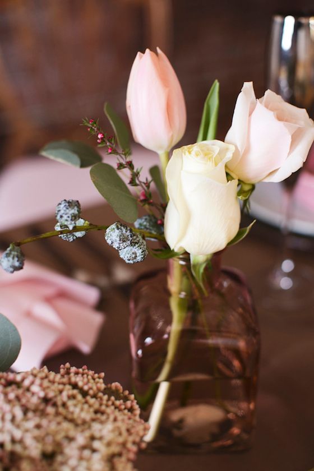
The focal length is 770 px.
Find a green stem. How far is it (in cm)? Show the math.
Position in the image: (172, 346)
Edges: (152, 440), (179, 262)
Span in pixels = √((179 - 152)² + (440 - 262)²) = 180 px
True span ≈ 9.9 cm
Depth = focal length · true span / span in pixels = 770 · 9.9 / 180 = 42.4 cm
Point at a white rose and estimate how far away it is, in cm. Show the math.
Position in the image: (201, 198)
Edges: (199, 254), (203, 141)
Span in pixels = √((203 - 199)² + (254 - 141)²) = 113 px
True span ≈ 5.2 cm
Depth = focal length · true span / span in pixels = 770 · 5.2 / 113 = 35.4 cm
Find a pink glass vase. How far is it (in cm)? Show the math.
Position in the image: (195, 358)
Edges: (185, 257), (204, 451)
Span in pixels = √((204 - 185)² + (451 - 257)²) = 195 px
True span ≈ 10.9 cm
Depth = focal length · true span / span in pixels = 770 · 10.9 / 195 = 43.0 cm
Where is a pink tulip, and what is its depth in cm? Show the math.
Position in the image: (155, 102)
Edges: (147, 49), (162, 152)
Span in pixels = √((162 - 147)² + (152 - 49)²) = 104 px
True span ≈ 5.1 cm
Depth = focal length · true span / span in pixels = 770 · 5.1 / 104 = 37.8 cm
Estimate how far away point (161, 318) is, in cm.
43.1
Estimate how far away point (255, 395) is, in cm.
45.3
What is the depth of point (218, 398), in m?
0.441
